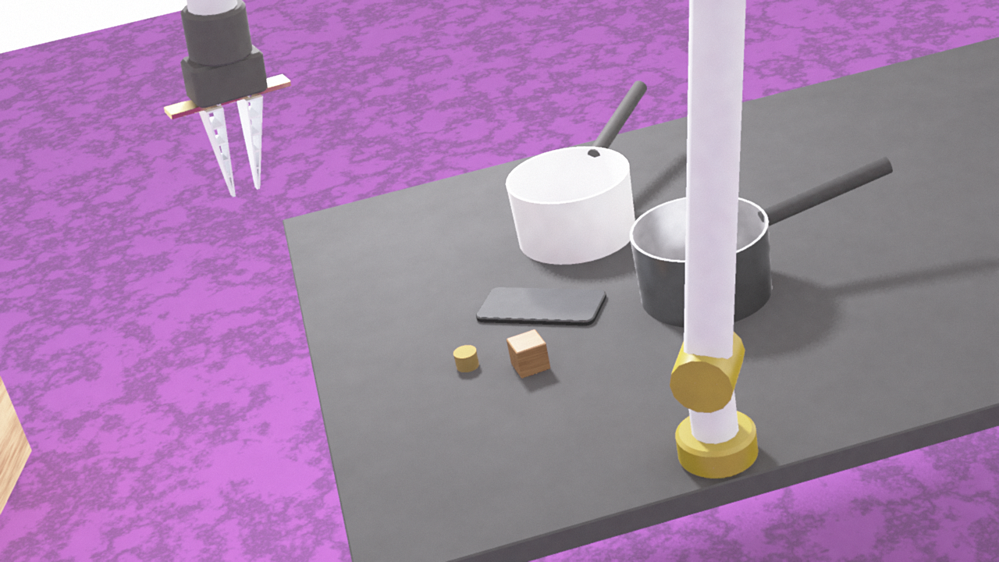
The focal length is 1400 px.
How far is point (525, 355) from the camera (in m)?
1.667
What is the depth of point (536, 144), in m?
4.176
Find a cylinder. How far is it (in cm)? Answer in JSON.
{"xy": [466, 358], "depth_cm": 170.4}
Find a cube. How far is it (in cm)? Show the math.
Location: (528, 353)
Endpoints: (522, 334), (535, 373)
Size in the image = √((535 − 522)² + (373 − 334)²) = 41 px
Physical size ≈ 4.9 cm
Distance from the camera = focal length × physical size / size in the image = 1400 × 4.9 / 41 = 167.3 cm
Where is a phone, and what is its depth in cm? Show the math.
Location: (542, 306)
Endpoints: (483, 304), (600, 308)
Size in the image = √((600 − 483)² + (308 − 304)²) = 117 px
Physical size ≈ 15.9 cm
Distance from the camera = focal length × physical size / size in the image = 1400 × 15.9 / 117 = 190.3 cm
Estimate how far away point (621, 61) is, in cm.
463.0
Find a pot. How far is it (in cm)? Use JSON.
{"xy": [571, 180], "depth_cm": 201.8}
